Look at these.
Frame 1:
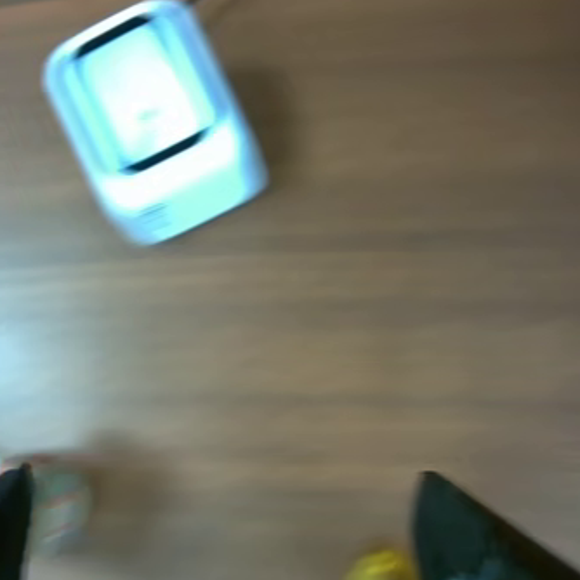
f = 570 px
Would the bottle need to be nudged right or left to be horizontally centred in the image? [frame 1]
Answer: left
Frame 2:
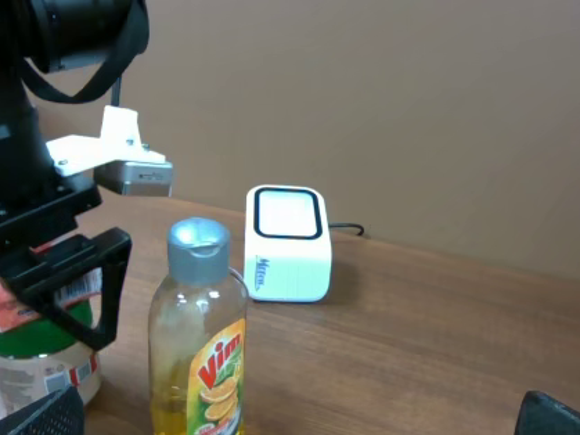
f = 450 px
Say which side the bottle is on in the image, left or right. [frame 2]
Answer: left
